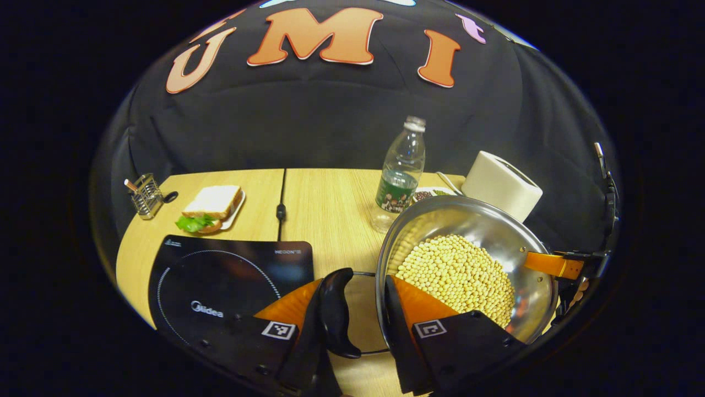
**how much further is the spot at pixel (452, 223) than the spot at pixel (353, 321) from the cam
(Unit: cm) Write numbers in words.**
five centimetres

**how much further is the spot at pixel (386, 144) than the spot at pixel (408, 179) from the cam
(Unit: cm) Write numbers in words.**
thirty centimetres

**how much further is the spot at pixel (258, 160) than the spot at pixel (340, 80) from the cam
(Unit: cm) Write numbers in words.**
twelve centimetres

